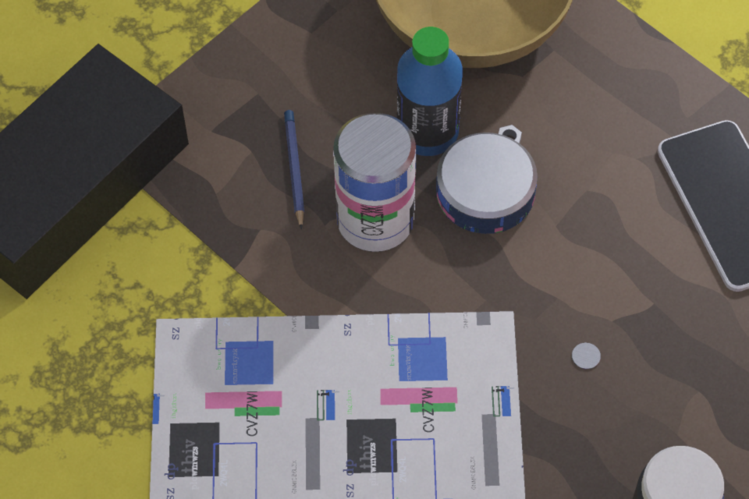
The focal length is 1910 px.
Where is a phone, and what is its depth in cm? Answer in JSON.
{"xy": [715, 192], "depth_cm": 163.8}
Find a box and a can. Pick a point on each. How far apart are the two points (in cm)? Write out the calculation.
Box: at (79, 162), depth ≈ 159.1 cm
Can: at (486, 183), depth ≈ 161.3 cm
Gap across the image ≈ 34.0 cm
Depth gap = 161.3 − 159.1 = 2.2 cm
Total distance = √(gap across the image² + depth gap²) = √(34.0² + 2.2²) = 34.1 cm
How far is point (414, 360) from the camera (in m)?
1.572
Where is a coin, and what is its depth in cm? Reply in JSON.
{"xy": [586, 355], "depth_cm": 157.1}
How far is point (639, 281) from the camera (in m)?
1.607
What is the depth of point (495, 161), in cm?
162.4
